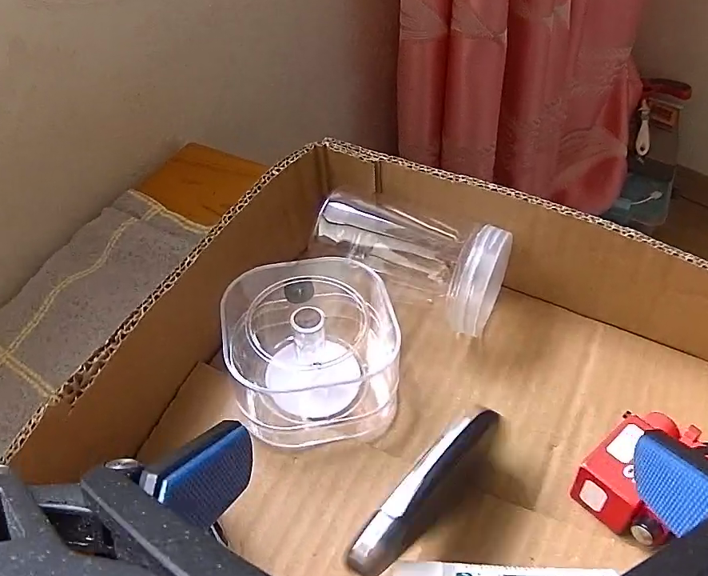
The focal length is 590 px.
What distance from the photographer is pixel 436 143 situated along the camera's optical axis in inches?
26.06

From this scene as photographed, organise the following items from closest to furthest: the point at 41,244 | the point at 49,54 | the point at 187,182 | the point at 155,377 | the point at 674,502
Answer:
the point at 674,502 < the point at 155,377 < the point at 49,54 < the point at 41,244 < the point at 187,182

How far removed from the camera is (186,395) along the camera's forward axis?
27.6cm

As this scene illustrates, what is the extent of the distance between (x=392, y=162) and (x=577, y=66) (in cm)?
60.7

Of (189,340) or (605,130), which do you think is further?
(605,130)

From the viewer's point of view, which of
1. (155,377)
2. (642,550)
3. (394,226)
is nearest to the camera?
(642,550)

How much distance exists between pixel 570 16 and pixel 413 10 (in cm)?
22.0

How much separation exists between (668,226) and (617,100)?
388 millimetres

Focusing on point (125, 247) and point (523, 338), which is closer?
point (523, 338)

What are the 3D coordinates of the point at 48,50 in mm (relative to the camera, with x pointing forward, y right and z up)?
(321, -199, 148)

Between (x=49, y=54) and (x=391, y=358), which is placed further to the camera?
(x=49, y=54)

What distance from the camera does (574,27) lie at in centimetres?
69.7

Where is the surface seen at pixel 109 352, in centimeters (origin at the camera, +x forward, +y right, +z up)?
(23.1, -10.2, -2.6)

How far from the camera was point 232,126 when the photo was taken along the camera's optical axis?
1.651ft

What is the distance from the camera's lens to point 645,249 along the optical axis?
0.25m

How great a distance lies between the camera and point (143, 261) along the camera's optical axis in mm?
362

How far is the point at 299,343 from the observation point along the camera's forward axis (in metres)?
0.28

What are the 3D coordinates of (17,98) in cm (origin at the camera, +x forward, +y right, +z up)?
(31.8, -21.5, 11.6)

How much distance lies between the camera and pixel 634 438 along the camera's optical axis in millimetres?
217

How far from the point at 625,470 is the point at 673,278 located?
0.10 m

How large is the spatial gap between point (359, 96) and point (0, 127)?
0.42 metres

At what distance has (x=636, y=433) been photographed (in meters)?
0.22

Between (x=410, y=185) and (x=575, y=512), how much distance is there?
0.577 ft
